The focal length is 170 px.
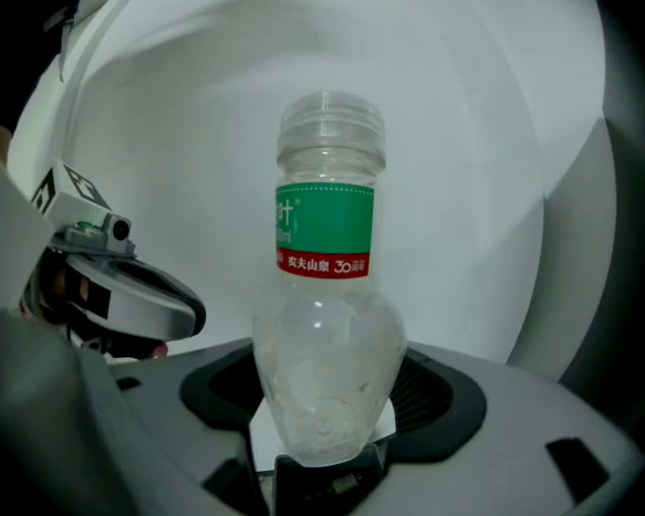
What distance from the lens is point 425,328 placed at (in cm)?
31.6

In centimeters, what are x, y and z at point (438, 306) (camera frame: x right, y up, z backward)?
(25.6, -10.8, -31.3)

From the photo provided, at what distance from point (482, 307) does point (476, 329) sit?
68 mm

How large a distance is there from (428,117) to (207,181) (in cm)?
39.2

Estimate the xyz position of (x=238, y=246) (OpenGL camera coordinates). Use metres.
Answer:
(-0.110, 0.015, -0.206)

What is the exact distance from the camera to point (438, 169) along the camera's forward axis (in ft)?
0.827

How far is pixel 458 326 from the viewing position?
35.3 centimetres

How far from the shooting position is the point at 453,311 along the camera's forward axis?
33.1cm

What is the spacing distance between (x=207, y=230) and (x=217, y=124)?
14.4 centimetres

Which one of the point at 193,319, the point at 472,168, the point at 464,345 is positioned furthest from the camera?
the point at 464,345

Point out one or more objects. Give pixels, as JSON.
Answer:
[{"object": "clear plastic bottle", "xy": [329, 316]}]

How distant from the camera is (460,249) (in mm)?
300

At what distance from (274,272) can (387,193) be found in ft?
0.672

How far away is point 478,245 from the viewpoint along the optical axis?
31.2 centimetres

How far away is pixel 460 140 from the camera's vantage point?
0.830ft

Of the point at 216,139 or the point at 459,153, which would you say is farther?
the point at 459,153

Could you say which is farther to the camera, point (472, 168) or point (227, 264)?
point (472, 168)

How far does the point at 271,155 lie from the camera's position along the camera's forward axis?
0.636 feet
